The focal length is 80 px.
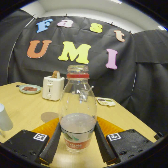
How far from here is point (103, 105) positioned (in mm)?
525

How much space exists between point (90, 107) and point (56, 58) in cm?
80.5

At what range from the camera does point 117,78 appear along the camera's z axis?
0.90m

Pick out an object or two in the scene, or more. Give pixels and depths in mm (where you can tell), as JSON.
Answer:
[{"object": "small white dish", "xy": [105, 101], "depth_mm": 588}, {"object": "white toaster", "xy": [52, 88], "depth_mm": 427}, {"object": "wooden table", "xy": [24, 107], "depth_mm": 262}, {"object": "round brown coaster", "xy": [49, 116], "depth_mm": 260}, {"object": "clear plastic bottle", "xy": [78, 105]}]

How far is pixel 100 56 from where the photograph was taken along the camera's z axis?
832 mm

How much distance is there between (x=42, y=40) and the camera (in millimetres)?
707

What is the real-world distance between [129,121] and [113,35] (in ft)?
4.02

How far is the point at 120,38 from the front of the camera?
2.879 ft

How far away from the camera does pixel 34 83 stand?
28.82 inches

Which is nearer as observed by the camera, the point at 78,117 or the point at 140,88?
the point at 78,117

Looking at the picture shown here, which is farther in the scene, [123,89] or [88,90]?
[123,89]

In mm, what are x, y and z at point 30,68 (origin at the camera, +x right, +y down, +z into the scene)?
(-607, -218, 708)

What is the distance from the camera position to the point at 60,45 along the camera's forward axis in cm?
75.2

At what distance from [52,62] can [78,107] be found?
0.80 meters

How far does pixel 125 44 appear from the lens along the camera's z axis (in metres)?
0.88

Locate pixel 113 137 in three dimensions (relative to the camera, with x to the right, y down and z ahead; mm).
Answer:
(35, 67, 60)

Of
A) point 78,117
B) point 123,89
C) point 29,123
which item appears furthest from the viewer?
point 123,89

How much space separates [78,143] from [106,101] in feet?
1.75
